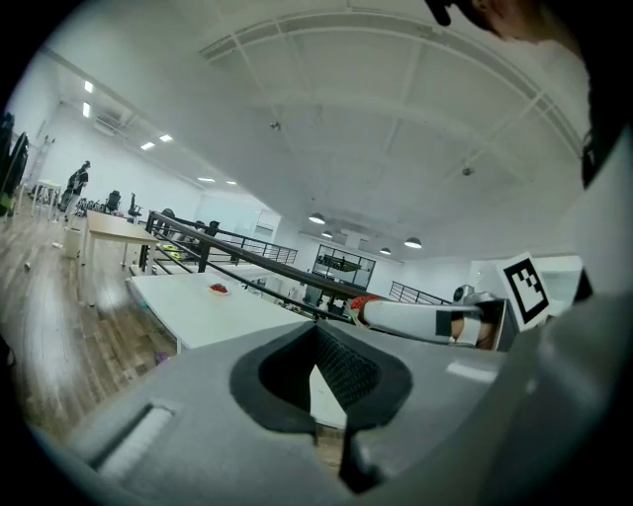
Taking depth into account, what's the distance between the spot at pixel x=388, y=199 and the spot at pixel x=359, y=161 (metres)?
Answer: approx. 1.68m
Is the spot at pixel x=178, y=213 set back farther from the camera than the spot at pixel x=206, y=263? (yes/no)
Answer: yes
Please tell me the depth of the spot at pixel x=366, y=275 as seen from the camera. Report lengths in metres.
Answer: approx. 7.98m
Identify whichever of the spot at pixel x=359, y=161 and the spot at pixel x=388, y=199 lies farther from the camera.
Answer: the spot at pixel x=388, y=199
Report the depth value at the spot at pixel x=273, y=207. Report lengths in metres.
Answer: approx. 4.89m
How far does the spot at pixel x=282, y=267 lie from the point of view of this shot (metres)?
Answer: approx. 1.05m
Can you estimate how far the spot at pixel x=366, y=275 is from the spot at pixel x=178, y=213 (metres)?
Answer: approx. 9.60m
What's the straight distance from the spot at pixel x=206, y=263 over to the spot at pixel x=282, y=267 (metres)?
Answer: approx. 0.80m
